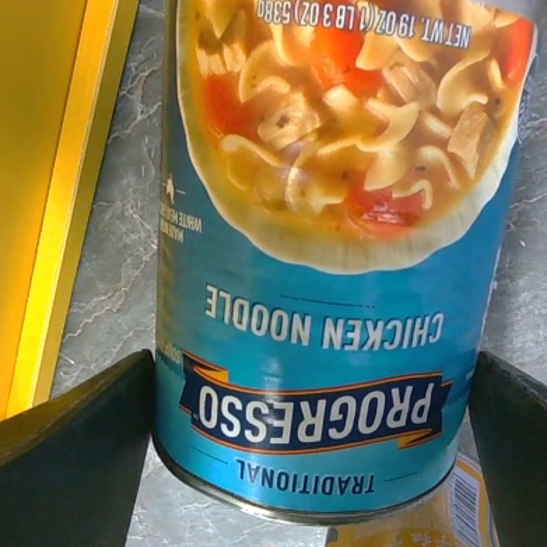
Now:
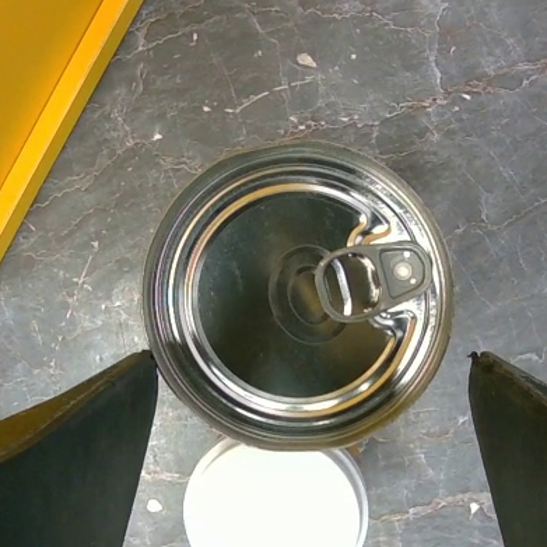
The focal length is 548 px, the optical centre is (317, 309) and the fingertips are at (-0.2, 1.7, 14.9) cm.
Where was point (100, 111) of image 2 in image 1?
[110, 210]
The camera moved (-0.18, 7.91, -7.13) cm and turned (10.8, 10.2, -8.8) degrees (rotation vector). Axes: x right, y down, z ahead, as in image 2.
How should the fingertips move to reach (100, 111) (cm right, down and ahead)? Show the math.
Match in image 1: (110, 210)
Lens distortion: small
Without the rotation = (110, 210) rotated by (-10.8, -10.2, 8.8) degrees = (7, 270)
Disparity in y = 270 − 111 = 159 px
Pixels from centre = 270 − 309 = -39 px
Depth = (focal length × move down − pixels from centre × move ahead) / disparity = (548 × 7.91 − (-39) × (-7.13)) / 159 = (4334.68 − 278.07) / 159 = 4056.61 / 159 = 25.5 cm
Right of the camera = (x − centre x) × depth / focal length = (100 − 317) × 25.5 / 548 = -10.1 cm
Down from the camera = (y − centre y) × depth / focal length = (111 − 309) × 25.5 / 548 = -9.2 cm
Offset = (right, down, depth) − fingertips = (-10.1, -9.2, 25.5) − (-0.2, 1.7, 14.9) = (-9.9, -10.9, 10.6) cm
Between the fingers? no
